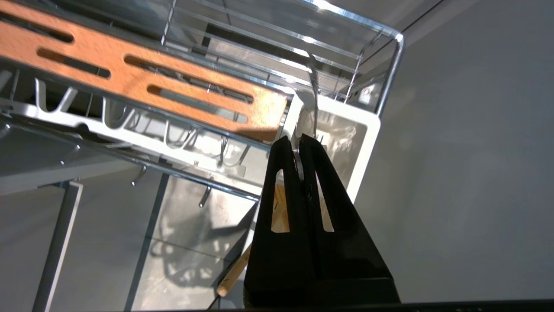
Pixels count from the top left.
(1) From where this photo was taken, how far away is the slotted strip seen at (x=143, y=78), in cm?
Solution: About 24.7 centimetres
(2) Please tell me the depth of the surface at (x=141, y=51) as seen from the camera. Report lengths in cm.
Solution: About 24.1 centimetres
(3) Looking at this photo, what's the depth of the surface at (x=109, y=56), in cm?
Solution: About 24.3 centimetres
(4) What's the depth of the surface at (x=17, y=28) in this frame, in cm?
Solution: About 23.8 centimetres
